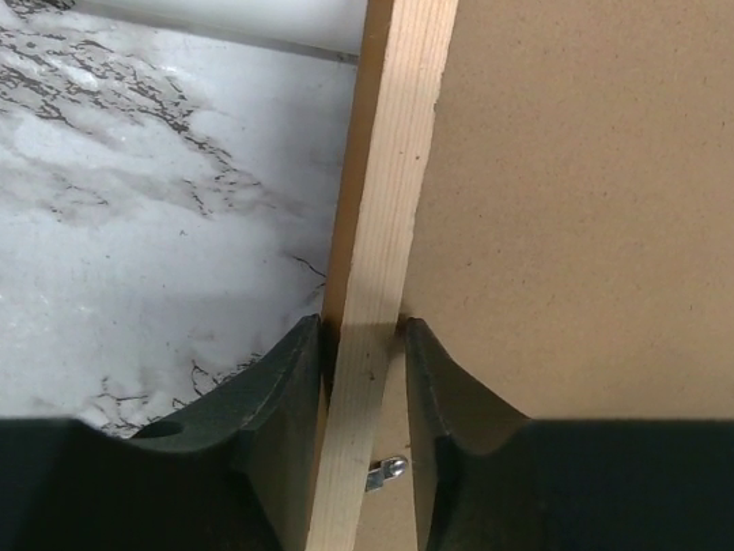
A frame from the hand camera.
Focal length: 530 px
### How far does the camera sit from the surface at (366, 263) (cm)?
roughly 12.8 cm

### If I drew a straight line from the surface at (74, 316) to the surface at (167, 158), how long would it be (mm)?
roughly 51 mm

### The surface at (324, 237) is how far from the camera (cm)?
roughly 16.6 cm

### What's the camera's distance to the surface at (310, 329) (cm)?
roughly 13.3 cm

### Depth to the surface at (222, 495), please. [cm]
roughly 5.8 cm

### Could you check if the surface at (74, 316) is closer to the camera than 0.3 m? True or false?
true

